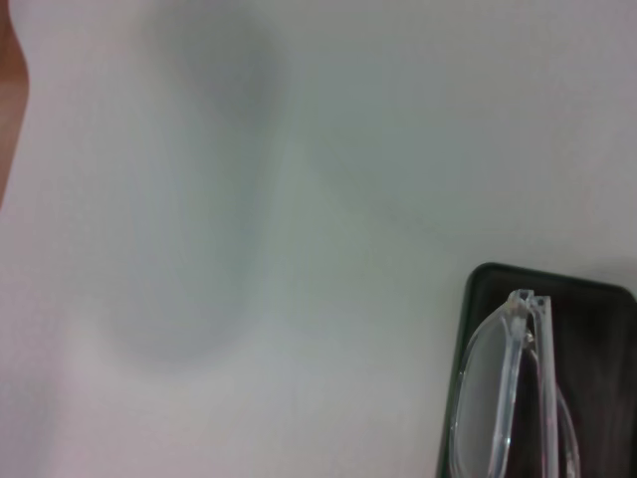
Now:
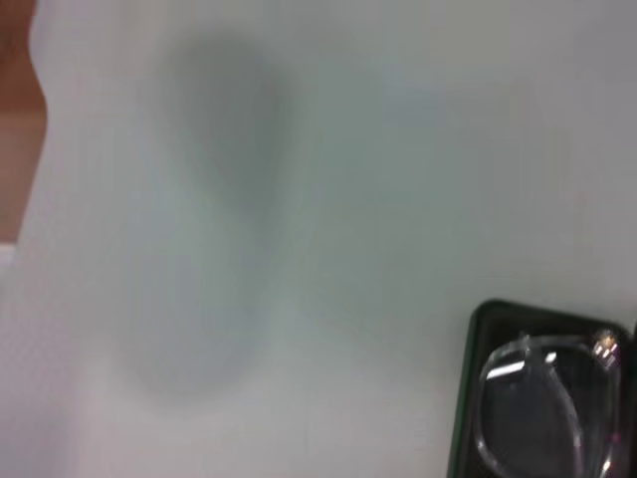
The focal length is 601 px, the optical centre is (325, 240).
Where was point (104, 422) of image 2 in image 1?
[84, 390]
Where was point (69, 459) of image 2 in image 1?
[50, 427]
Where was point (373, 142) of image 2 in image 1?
[359, 100]
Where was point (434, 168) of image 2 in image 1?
[423, 127]
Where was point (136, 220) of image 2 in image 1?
[114, 185]
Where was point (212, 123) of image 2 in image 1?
[191, 82]
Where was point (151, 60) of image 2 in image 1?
[127, 16]
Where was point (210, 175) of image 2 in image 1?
[189, 137]
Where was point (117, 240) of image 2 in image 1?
[95, 205]
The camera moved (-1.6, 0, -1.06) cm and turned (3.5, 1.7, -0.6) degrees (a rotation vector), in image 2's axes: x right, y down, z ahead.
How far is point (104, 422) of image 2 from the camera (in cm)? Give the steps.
Same point in image 1: (84, 390)
Lens distortion: small
Corrected for the turn = (84, 390) rotated by (-3.5, -1.7, 0.6) degrees = (57, 429)
Parallax in x = 57 - 104 = -47 px
Pixels from centre = 57 - 325 = -268 px
Depth = (focal length * move right - pixels from centre * move ahead) / parallax = (601 * (-1.6) - (-268) * (-1.06)) / (-47) = (-961.6 - 284.08) / (-47) = -1245.68 / (-47) = 26.5 cm
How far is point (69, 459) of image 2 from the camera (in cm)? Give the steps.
Same point in image 1: (50, 427)
Lens distortion: small
Corrected for the turn = (50, 427) rotated by (-3.5, -1.7, 0.6) degrees = (20, 468)
Parallax in x = 20 - 69 = -49 px
Pixels from centre = 20 - 325 = -305 px
Depth = (focal length * move right - pixels from centre * move ahead) / parallax = (601 * (-1.6) - (-305) * (-1.06)) / (-49) = (-961.6 - 323.3) / (-49) = -1284.9 / (-49) = 26.2 cm
